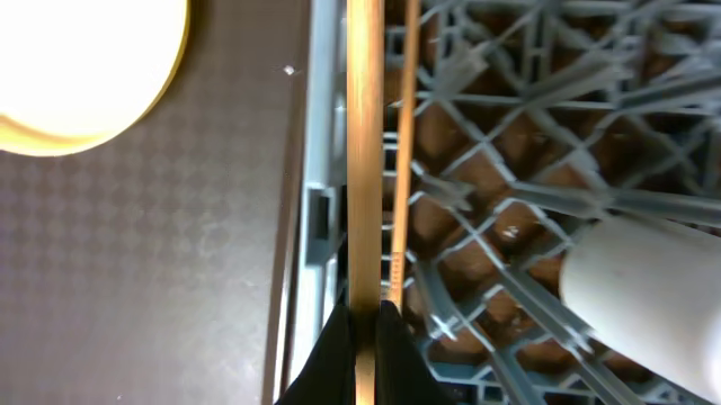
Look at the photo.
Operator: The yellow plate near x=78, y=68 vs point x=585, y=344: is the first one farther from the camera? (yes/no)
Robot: Yes.
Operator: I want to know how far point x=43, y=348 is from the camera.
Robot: Roughly 260 millimeters from the viewpoint.
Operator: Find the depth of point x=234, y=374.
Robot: Around 253 millimeters.
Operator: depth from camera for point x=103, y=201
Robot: The camera is 244 millimeters from point x=103, y=201.
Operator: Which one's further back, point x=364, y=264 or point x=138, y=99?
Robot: My answer is point x=138, y=99.
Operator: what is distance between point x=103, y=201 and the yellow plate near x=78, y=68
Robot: Approximately 88 millimeters.
